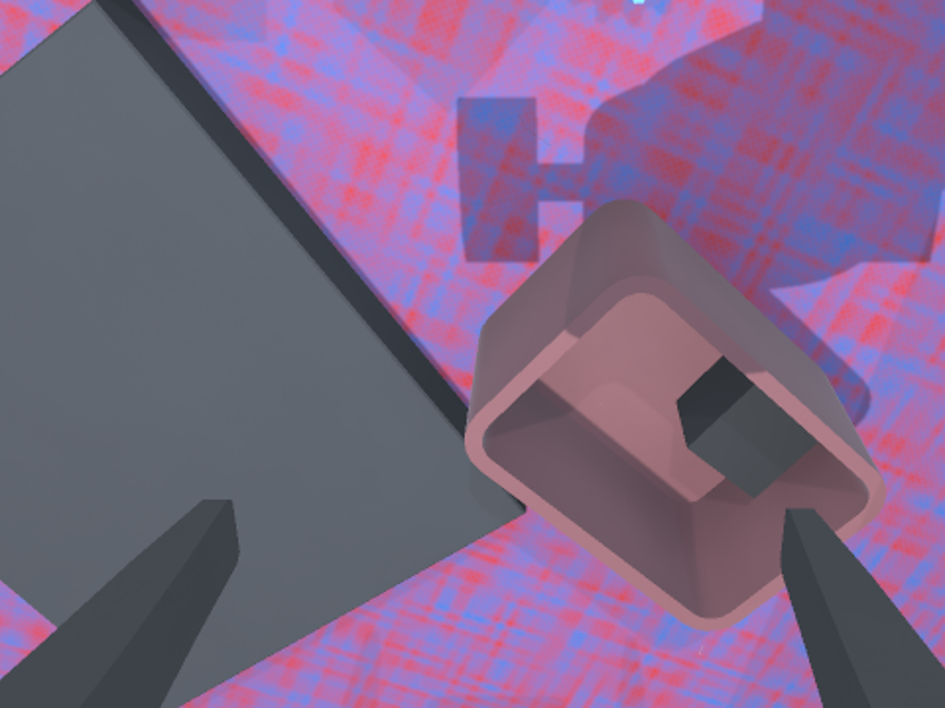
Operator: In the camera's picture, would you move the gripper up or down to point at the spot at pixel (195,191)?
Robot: Up
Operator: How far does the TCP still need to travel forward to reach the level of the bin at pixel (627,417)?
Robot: 183 mm
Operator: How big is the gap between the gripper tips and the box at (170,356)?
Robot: 201 mm
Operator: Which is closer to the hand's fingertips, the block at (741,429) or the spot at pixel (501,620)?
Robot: The block at (741,429)
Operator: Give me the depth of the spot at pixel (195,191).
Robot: 285 mm
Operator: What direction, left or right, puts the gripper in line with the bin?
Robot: Right
